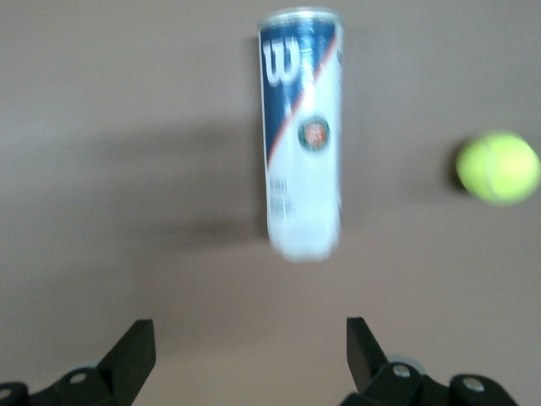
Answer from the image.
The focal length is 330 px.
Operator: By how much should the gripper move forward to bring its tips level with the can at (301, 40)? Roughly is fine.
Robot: Roughly 4 inches.
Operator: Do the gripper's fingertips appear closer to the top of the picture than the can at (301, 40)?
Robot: No.
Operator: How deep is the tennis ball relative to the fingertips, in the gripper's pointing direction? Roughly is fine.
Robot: Estimated 6 inches.
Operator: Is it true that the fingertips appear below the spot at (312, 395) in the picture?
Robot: No.
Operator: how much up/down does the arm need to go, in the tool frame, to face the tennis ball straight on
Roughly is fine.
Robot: About 3 inches up.
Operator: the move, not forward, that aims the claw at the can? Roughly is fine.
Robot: I'd say 1 inch to the right and 7 inches up.
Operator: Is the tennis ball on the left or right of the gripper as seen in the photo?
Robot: Right, that's it.
